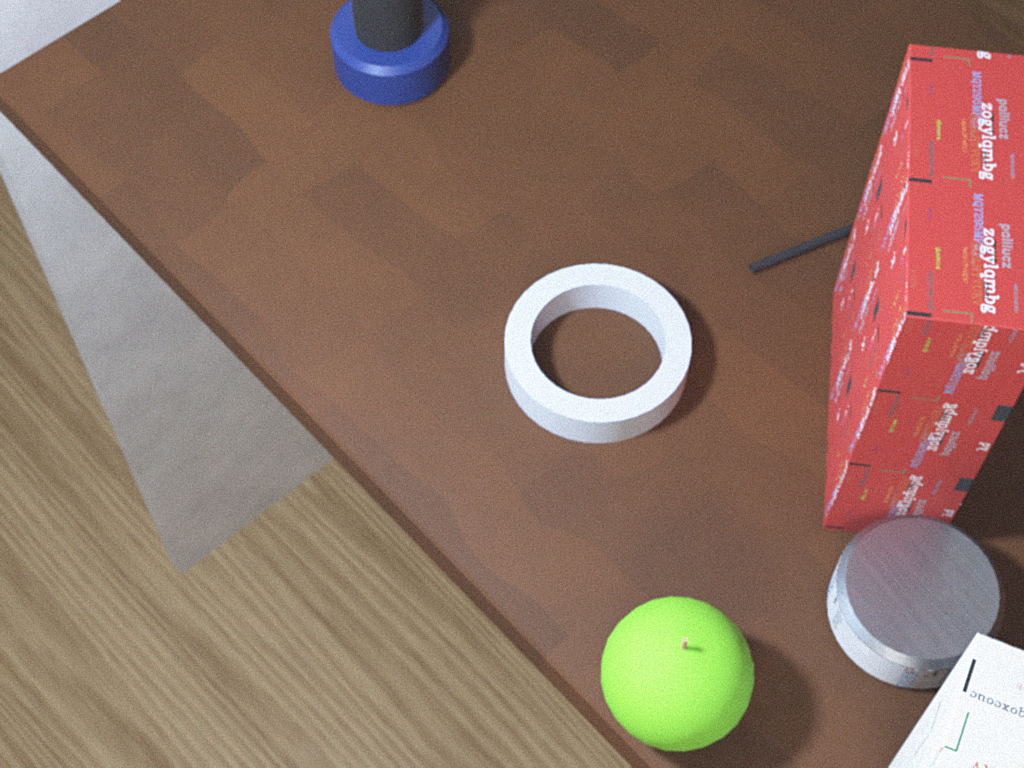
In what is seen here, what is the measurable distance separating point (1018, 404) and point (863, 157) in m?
0.188

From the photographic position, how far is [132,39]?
1045 mm

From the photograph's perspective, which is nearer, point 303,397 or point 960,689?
point 960,689

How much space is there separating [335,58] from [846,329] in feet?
1.199

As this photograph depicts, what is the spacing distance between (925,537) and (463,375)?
0.883 feet

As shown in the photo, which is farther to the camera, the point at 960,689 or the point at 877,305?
the point at 877,305

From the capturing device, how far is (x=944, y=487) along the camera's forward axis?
81.0 cm

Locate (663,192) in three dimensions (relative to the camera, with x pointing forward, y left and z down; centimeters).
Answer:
(98.3, -9.2, -11.7)

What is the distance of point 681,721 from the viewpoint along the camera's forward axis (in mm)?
757

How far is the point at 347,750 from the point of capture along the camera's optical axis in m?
1.579

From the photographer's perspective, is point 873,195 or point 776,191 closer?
point 873,195

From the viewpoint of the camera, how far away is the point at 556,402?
2.886 ft

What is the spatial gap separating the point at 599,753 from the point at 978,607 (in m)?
0.823

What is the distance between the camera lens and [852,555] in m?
0.821

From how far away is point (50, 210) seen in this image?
1.152 m

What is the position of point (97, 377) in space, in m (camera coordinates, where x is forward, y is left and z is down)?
(1.331, 0.342, -0.005)

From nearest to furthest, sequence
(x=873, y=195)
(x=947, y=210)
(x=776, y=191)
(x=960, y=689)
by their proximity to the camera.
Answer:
(x=960, y=689) → (x=947, y=210) → (x=873, y=195) → (x=776, y=191)

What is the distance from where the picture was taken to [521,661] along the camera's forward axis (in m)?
1.626

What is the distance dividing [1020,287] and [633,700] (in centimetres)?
25.9

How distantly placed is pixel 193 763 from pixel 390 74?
84.2 centimetres

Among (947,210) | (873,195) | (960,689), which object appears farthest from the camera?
(873,195)

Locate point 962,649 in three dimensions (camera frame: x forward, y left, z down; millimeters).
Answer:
(796, -222, 131)

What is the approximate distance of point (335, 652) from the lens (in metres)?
1.630
